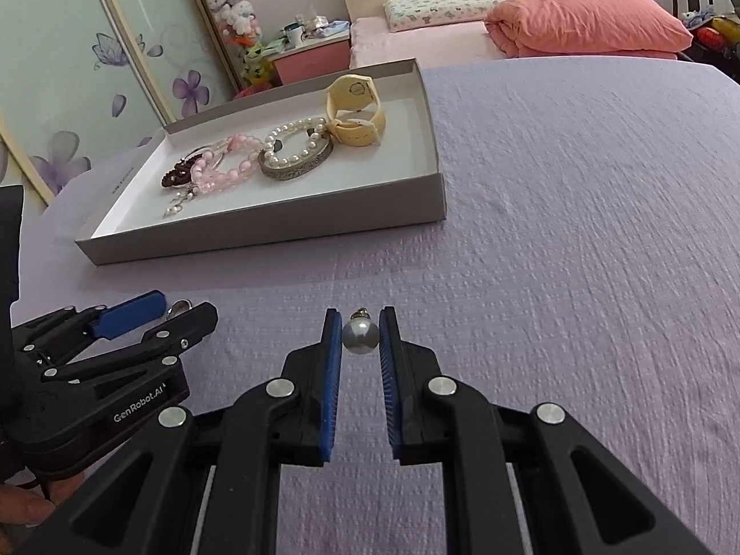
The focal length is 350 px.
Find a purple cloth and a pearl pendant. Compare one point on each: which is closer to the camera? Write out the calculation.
Purple cloth: at (620, 263), depth ≈ 15.3 cm
Pearl pendant: at (359, 335), depth ≈ 11.7 cm
Depths: 11.7 < 15.3
Answer: pearl pendant
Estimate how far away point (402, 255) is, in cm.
19.8
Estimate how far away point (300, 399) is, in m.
0.074
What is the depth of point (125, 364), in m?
0.120
